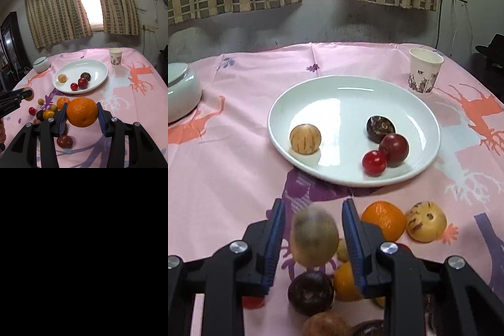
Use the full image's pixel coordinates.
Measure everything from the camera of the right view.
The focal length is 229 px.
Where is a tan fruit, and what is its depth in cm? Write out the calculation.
Location: (305, 139)
Edges: (289, 139), (321, 139)
Apparent size = 321 - 289 = 32 px
Actual size ≈ 4.1 cm
Depth = focal length * actual size / apparent size = 229 * 4.1 / 32 = 29.3 cm
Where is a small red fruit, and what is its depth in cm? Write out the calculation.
Location: (374, 163)
Edges: (361, 163), (386, 163)
Apparent size = 386 - 361 = 25 px
Actual size ≈ 3.0 cm
Depth = focal length * actual size / apparent size = 229 * 3.0 / 25 = 27.5 cm
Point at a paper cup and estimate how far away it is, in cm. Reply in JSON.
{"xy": [424, 71], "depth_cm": 37.8}
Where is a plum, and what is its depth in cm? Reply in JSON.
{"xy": [394, 148], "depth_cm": 26.6}
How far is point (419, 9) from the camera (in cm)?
90.8
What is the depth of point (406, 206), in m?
0.250
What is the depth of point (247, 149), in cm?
31.9
